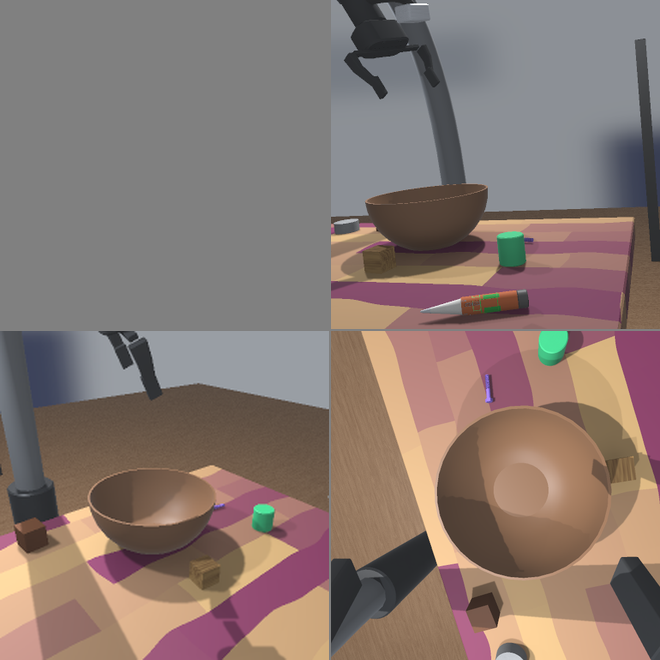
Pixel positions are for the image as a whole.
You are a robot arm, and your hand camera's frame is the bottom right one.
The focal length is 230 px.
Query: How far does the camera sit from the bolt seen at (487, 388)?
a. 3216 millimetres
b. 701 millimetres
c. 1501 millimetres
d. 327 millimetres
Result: d. 327 millimetres
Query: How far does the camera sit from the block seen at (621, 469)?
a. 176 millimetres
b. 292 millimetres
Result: b. 292 millimetres
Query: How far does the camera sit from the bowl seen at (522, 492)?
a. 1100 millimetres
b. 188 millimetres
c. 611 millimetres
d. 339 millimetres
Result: d. 339 millimetres
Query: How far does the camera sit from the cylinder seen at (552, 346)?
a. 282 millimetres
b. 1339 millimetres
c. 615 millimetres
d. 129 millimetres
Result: a. 282 millimetres
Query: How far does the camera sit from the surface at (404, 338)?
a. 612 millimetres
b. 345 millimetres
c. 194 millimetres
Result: b. 345 millimetres
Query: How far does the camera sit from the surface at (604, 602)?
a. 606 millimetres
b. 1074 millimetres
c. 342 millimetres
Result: c. 342 millimetres
